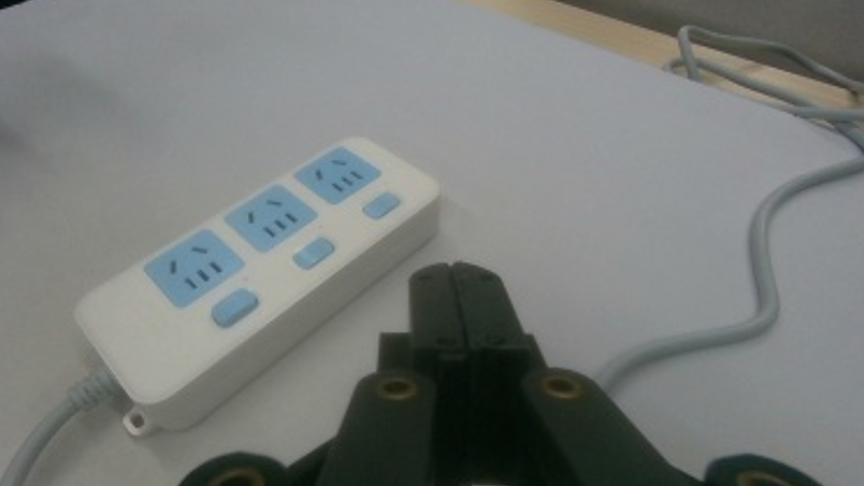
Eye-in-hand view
The estimate for the length of the white power strip at (203, 312) is 16.4cm.
The depth of the white power strip at (203, 312) is 20.8cm.
